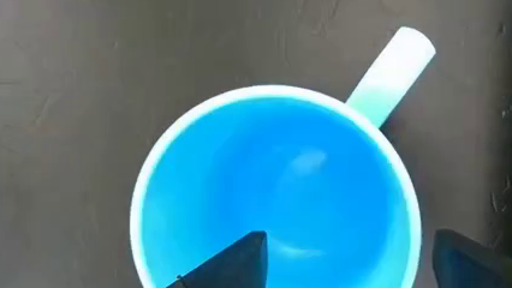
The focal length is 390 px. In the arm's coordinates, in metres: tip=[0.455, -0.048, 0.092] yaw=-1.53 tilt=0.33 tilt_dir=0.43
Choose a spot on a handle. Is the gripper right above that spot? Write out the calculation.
Handle: pixel (408, 53)
Spot straight below the gripper: (355, 207)
Error right in the picture ≈ 0.017 m
Error up in the picture ≈ 0.056 m
Picture right, in the arm's axes = (cos(yaw), sin(yaw)) = (cos(-1.53), sin(-1.53)) = (0.041, -0.999)
Picture up, in the arm's axes = (-sin(yaw), cos(yaw)) = (0.999, 0.041)
Move = error right × picture right + error up × picture up = 0.017 × (0.041, -0.999) + 0.056 × (0.999, 0.041) = (0.057, -0.015) m
New position = tip + move = (0.455, -0.048) + (0.057, -0.015) = (0.512, -0.063) m
Length of the move = √(0.057² + (-0.015)²) = 0.059 m
Lined up (within 0.02 m)? 0.059 ≥ 0.02, so no
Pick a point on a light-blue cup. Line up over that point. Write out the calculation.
Light-blue cup: pixel (274, 161)
Spot straight below the gripper: (355, 207)
Error right in the picture ≈ -0.040 m
Error up in the picture ≈ 0.024 m
Picture right, in the arm's axes = (cos(yaw), sin(yaw)) = (cos(-1.53), sin(-1.53)) = (0.041, -0.999)
Picture up, in the arm's axes = (-sin(yaw), cos(yaw)) = (0.999, 0.041)
Move = error right × picture right + error up × picture up = -0.040 × (0.041, -0.999) + 0.024 × (0.999, 0.041) = (0.022, 0.041) m
New position = tip + move = (0.455, -0.048) + (0.022, 0.041) = (0.477, -0.007) m
Length of the move = √(0.022² + 0.041²) = 0.047 m
Lined up to begin with (within 0.02 m)? 0.047 ≥ 0.02, so no
